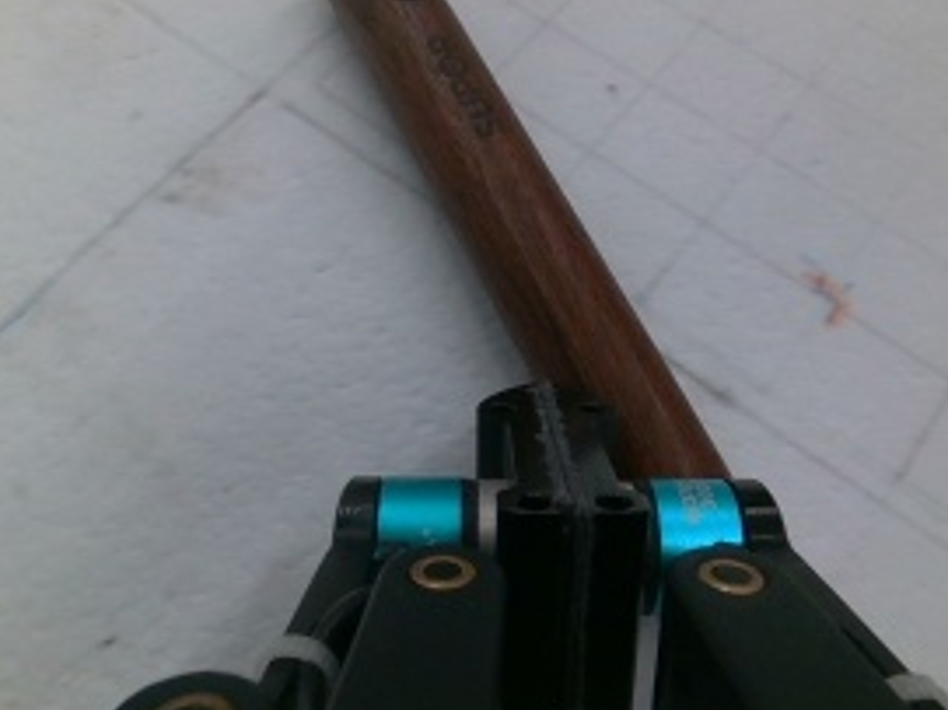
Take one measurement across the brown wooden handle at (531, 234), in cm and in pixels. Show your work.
Physical size ~ 1.4 cm
Edge pixels: (478, 267), (571, 211)
Size in pixels = sqrt((571 - 478)**2 + (267 - 211)**2) = 109 px
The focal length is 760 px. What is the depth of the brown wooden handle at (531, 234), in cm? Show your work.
Distance from the camera = focal length * physical size / size in pixels = 760 * 1.4 / 109 = 9.8 cm
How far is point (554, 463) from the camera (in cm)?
8.0
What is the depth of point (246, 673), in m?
0.10
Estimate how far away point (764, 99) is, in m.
0.14
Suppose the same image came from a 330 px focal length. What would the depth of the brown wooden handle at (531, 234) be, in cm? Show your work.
Distance from the camera = focal length * physical size / size in pixels = 330 * 1.4 / 109 = 4.2 cm
